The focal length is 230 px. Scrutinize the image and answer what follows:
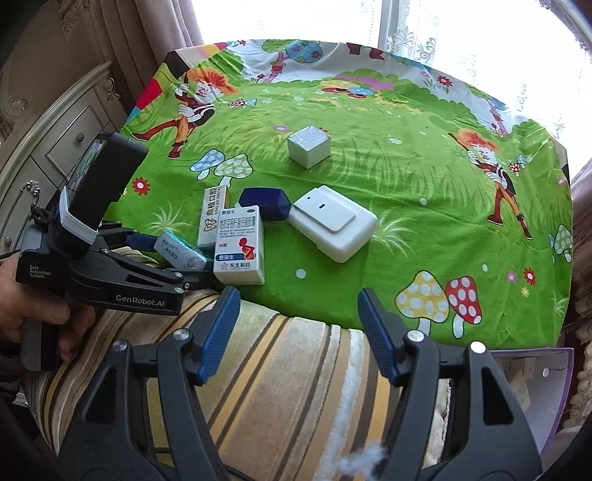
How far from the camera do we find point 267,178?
28.4 cm

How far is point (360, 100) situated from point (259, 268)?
38.9 centimetres

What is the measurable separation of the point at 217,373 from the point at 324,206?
0.184 meters

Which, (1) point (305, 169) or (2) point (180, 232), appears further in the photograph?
(1) point (305, 169)

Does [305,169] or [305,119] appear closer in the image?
[305,169]

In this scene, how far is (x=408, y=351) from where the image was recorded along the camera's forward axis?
0.068 metres

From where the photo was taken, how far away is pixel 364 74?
45.6cm

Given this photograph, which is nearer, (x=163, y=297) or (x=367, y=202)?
(x=163, y=297)

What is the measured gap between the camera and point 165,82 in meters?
0.328

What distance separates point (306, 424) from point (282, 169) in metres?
0.276

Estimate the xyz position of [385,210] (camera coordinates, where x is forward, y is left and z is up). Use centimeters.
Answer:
(25.4, -10.1, 2.3)

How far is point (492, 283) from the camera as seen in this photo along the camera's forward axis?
19.8cm

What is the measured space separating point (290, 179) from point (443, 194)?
209mm

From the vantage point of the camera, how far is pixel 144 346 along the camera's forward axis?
65 mm

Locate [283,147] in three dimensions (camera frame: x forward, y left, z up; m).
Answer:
(0.316, 0.023, 0.120)

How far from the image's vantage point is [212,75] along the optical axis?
40.4 cm

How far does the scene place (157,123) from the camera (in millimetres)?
332

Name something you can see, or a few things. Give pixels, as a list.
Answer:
- purple bin (555, 400)
